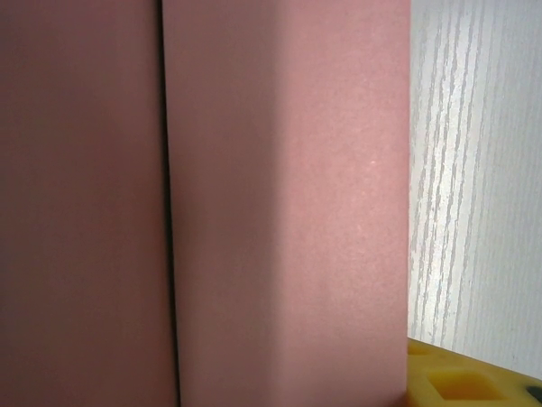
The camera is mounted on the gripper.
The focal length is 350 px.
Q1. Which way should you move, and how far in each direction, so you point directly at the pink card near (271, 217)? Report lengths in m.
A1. Left by 0.004 m, up by 0.047 m

